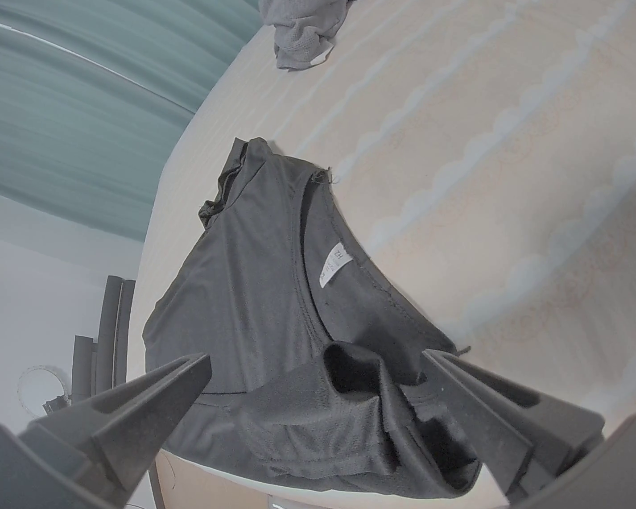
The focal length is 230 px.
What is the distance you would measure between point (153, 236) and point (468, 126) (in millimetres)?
992

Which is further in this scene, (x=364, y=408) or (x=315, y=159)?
(x=315, y=159)

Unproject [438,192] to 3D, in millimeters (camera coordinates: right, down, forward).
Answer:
(79, -40, 139)

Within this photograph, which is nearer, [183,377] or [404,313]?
[183,377]

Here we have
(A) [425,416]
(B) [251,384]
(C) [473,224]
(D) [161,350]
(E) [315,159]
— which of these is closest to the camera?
(A) [425,416]

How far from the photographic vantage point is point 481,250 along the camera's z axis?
0.115 m

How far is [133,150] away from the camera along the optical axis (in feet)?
4.435

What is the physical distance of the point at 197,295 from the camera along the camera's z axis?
12.81 inches

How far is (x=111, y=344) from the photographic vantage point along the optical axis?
1510 millimetres

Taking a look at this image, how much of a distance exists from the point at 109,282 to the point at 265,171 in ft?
8.061

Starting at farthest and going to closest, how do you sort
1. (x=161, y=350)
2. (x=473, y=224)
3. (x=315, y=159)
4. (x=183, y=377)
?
1. (x=161, y=350)
2. (x=315, y=159)
3. (x=473, y=224)
4. (x=183, y=377)

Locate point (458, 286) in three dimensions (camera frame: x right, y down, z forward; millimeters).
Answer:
(80, 19, 119)

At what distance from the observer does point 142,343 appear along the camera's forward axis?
1.840ft

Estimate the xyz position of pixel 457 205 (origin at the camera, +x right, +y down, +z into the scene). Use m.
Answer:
(0.087, -0.029, 0.129)

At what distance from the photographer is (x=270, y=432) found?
14.8 centimetres

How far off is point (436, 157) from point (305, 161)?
0.434 feet

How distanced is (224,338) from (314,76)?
0.368 metres

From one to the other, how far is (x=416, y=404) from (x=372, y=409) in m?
0.025

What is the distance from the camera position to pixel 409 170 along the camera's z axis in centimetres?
15.6

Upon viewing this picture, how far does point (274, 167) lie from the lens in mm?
255

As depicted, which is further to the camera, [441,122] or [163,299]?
[163,299]

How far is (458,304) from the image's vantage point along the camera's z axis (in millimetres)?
117
